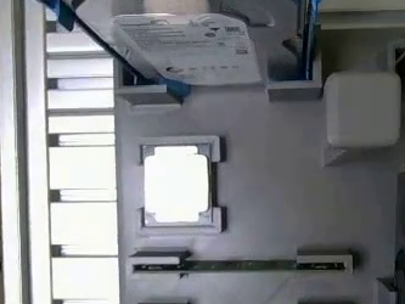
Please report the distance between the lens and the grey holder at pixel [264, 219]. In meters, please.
It's about 0.326 m away.
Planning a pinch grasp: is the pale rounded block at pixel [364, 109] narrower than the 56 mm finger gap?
yes
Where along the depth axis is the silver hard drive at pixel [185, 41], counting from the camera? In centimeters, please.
The depth is 23.5 cm.
